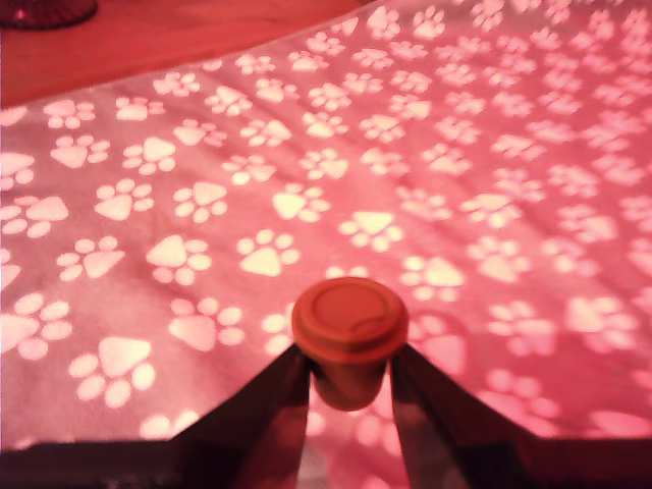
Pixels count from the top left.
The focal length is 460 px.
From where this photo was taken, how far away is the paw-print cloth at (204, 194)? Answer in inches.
It's 10.5 inches away.
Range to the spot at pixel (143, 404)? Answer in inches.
Roughly 7.1 inches from the viewpoint.
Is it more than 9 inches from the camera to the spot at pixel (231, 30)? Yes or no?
Yes
